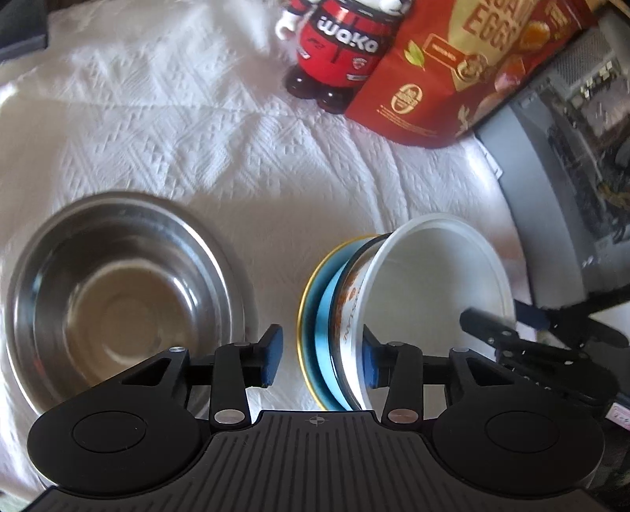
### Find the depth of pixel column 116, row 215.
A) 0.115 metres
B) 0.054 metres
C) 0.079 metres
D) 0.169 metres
D

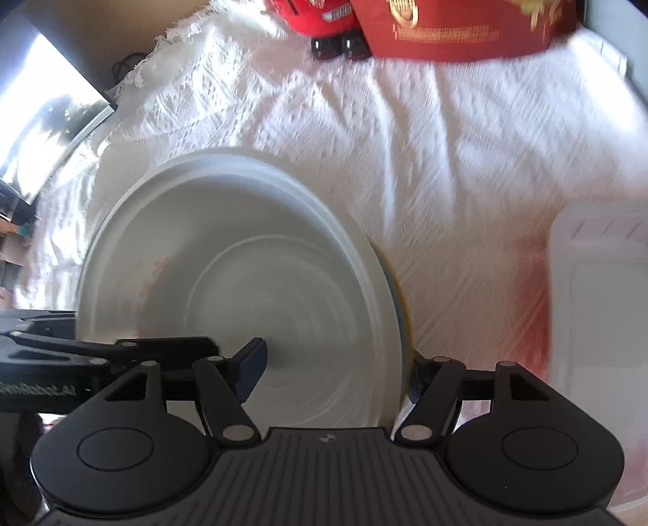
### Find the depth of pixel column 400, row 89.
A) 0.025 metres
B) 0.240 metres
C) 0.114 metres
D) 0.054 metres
B

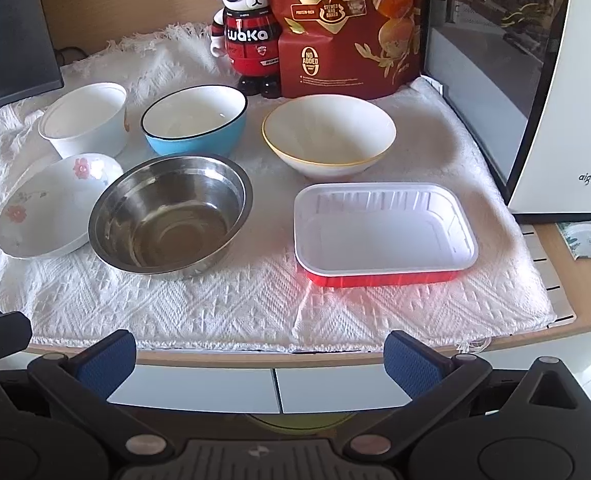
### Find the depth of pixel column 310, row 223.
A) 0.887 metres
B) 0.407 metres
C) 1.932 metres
B

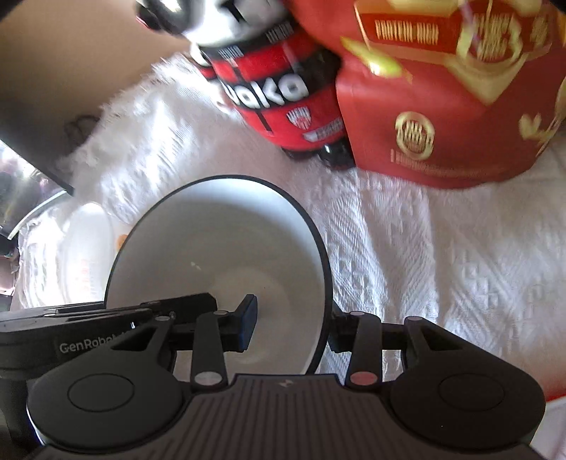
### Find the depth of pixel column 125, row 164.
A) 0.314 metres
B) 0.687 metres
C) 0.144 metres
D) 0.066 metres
A

